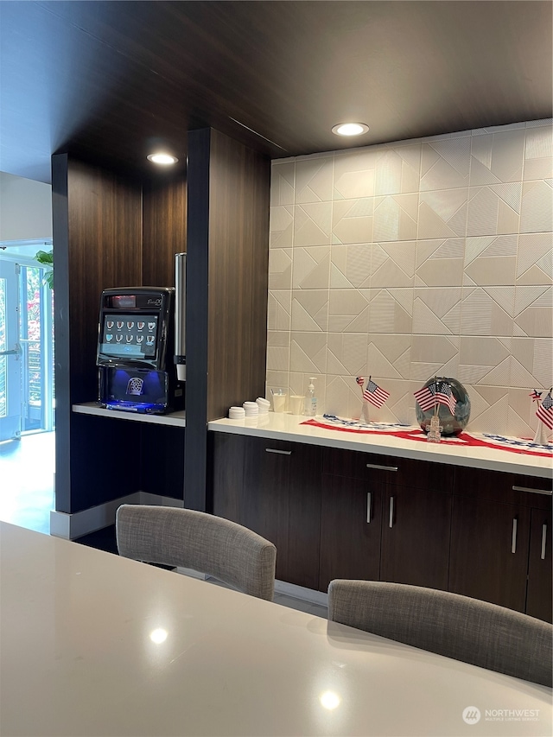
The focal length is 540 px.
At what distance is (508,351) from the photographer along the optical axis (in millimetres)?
2672

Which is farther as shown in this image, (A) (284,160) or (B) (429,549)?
(A) (284,160)

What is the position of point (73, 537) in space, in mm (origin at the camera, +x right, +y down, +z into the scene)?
(-1300, 1082, 3465)

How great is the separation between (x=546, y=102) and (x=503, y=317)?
96 centimetres

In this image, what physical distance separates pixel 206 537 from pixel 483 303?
6.41ft

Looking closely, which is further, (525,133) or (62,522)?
(62,522)

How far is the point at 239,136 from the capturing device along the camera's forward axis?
2.89 metres

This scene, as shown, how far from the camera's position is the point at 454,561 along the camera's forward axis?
230 centimetres

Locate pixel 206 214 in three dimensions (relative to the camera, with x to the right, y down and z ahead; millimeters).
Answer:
(-357, -789, 2783)

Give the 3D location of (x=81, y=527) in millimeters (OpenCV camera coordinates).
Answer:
(-1272, 1038, 3539)

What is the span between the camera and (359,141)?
292cm

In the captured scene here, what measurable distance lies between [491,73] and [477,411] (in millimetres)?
1529

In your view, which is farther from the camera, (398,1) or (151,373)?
(151,373)

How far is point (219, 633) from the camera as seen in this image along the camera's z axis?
0.97 m

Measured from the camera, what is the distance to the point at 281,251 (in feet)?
10.8

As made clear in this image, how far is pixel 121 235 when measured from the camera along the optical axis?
3699mm

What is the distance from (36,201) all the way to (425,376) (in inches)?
145

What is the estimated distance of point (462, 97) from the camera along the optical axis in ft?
7.65

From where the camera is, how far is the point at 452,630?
3.38ft

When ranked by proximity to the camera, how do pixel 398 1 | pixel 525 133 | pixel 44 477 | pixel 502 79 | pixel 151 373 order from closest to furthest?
pixel 398 1 → pixel 502 79 → pixel 525 133 → pixel 151 373 → pixel 44 477

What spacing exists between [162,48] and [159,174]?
1.72 meters

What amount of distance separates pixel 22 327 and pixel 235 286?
13.7 feet

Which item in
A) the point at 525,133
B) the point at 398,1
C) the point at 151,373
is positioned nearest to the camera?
the point at 398,1
